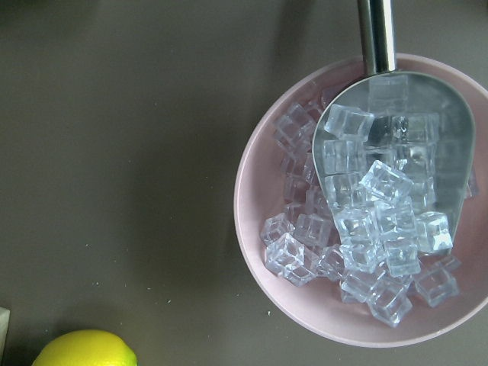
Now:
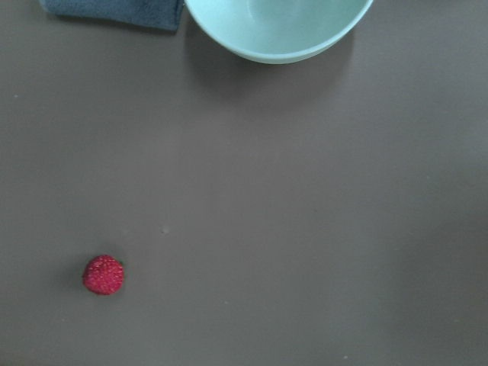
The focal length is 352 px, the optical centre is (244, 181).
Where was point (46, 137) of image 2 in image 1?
out of view
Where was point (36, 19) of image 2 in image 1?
out of view
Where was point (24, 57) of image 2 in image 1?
out of view
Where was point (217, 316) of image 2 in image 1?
out of view
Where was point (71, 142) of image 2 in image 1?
out of view
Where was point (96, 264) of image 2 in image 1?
out of view
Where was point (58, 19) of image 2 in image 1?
out of view
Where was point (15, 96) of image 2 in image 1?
out of view
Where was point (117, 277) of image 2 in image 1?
out of view
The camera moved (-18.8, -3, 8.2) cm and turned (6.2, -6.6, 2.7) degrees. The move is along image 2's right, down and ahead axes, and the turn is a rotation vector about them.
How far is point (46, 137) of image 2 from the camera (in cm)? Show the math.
Match in image 1: out of view, so can't triangulate
Depth by eye ≈ 31.1 cm
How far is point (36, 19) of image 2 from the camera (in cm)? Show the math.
Match in image 1: out of view, so can't triangulate
Depth by eye ≈ 31.4 cm
